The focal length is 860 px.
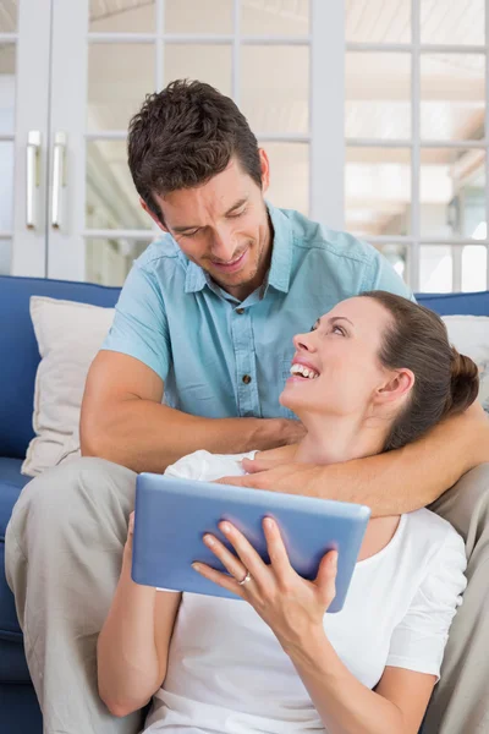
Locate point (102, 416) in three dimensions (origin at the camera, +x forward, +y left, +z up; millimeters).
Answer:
(1660, 276, -96)

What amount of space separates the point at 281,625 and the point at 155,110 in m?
0.99

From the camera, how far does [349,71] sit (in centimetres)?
755

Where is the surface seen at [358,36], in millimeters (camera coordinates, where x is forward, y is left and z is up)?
(4406, -588, 1701)

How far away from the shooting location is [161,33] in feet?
10.4

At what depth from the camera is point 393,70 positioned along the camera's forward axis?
7.10m

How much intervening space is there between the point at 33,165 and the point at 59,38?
493 mm

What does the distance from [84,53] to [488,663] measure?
257 cm

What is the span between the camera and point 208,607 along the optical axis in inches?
46.4

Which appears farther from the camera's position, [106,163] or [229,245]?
[106,163]

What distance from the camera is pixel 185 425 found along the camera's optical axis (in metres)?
1.61

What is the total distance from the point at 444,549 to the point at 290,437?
438 millimetres

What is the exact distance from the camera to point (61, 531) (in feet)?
4.11

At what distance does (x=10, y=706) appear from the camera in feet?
5.28

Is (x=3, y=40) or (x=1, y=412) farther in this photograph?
(x=3, y=40)

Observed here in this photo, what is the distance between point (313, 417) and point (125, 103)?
25.0ft

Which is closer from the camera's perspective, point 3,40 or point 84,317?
point 84,317

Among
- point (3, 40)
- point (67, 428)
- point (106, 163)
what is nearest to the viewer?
point (67, 428)

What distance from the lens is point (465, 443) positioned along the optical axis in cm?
134

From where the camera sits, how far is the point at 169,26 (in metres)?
5.89

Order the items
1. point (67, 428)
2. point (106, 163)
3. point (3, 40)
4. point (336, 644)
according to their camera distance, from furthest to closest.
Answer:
point (106, 163) > point (3, 40) > point (67, 428) > point (336, 644)

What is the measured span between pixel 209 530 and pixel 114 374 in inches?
34.5

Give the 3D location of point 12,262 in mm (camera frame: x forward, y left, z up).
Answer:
(2959, 800, 361)
